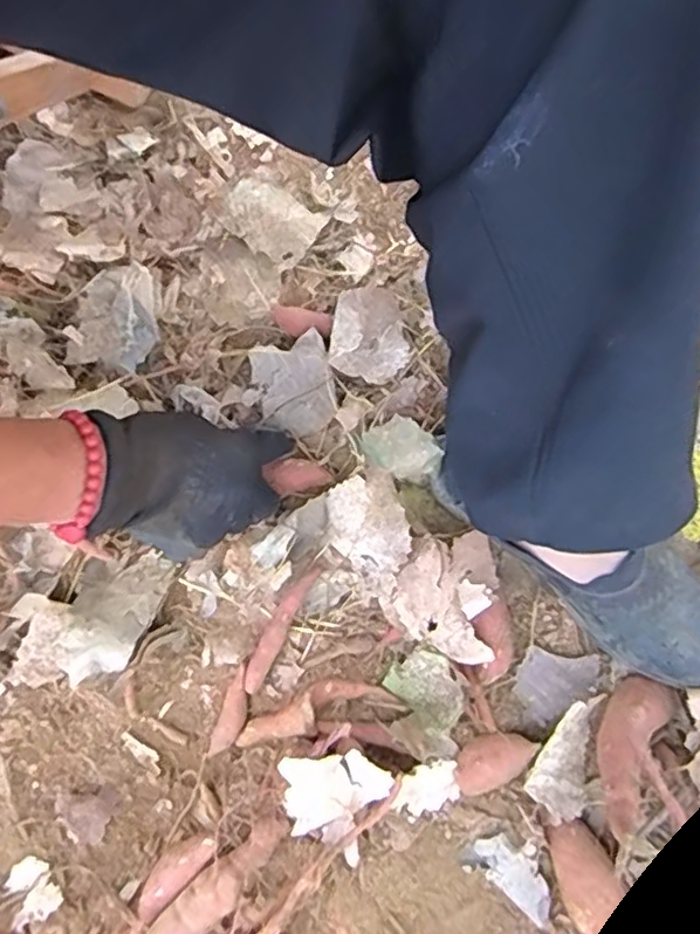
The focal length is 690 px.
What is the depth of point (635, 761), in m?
0.418
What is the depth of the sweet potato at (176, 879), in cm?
45.0
